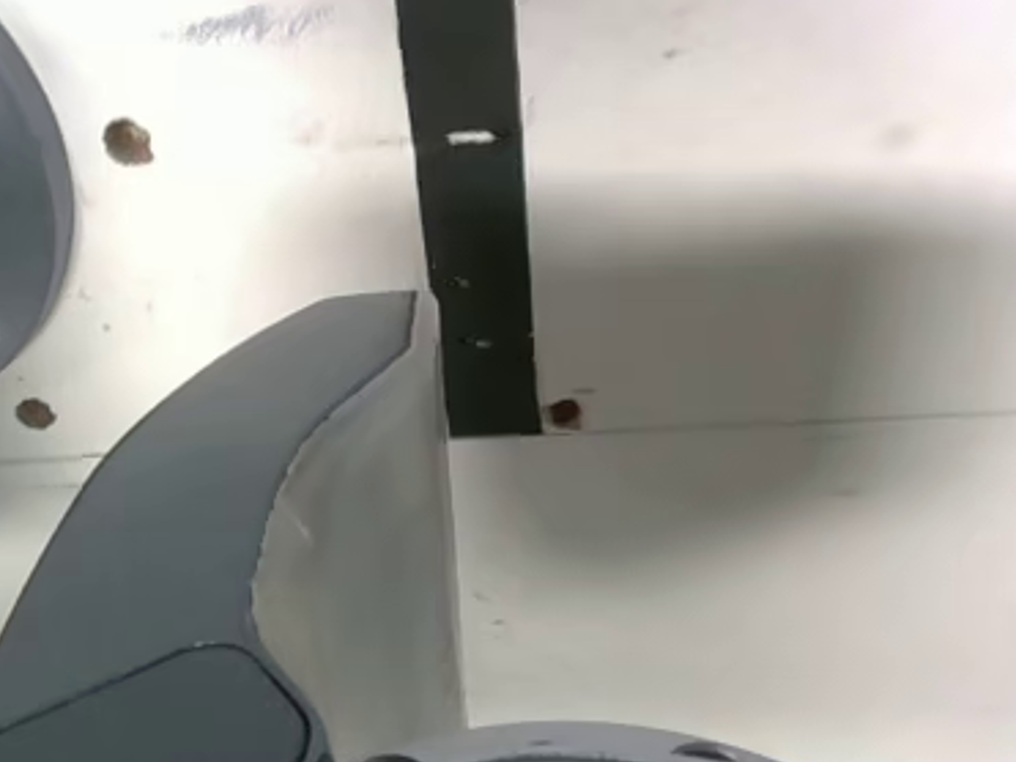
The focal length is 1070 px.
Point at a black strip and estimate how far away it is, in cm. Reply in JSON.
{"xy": [461, 102], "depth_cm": 19.0}
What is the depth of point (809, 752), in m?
0.294
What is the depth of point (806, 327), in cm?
21.4
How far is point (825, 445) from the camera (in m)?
0.231
